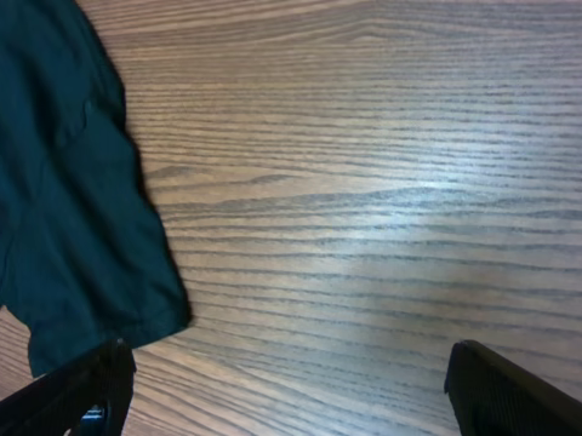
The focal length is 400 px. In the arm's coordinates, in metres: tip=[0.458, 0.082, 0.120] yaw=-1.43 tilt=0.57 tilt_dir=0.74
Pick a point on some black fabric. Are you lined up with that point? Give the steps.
Black fabric: at (35, 234)
Going straight down, the gripper lands at: (370, 287)
Offset right in the image: about -0.259 m
Offset up in the image: about 0.027 m
Image right, in the arm's axes = (cos(yaw), sin(yaw)) = (cos(-1.43), sin(-1.43)) = (0.140, -0.990)
Image up, in the arm's axes = (-sin(yaw), cos(yaw)) = (0.990, 0.140)
Move = offset right * image right + offset up * image up = -0.259 * (0.140, -0.990) + 0.027 * (0.990, 0.140) = (-0.010, 0.260) m
New position = tip + move = (0.458, 0.082) + (-0.010, 0.260) = (0.448, 0.342) m
Distance to move = sqrt((-0.010)^2 + 0.260^2) = 0.260 m
Lined up (within 0.02 m)? 0.260 >= 0.02, so no
